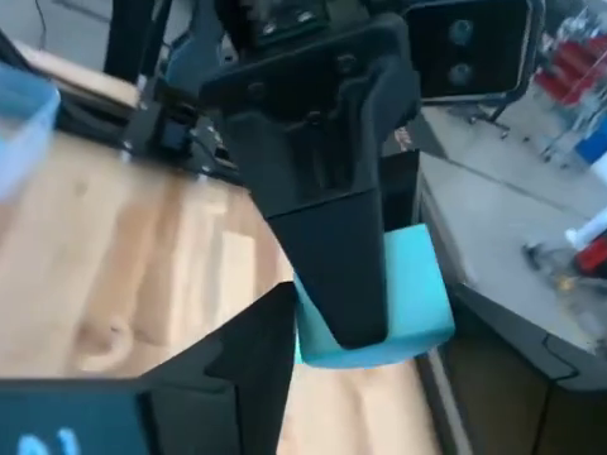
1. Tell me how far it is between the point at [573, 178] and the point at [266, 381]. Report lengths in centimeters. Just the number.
491
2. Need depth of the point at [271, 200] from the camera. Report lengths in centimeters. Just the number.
10
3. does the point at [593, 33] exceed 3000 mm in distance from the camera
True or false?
true
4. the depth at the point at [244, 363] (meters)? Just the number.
0.06
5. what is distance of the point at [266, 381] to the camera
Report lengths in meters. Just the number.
0.07
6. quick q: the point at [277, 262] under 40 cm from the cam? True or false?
false
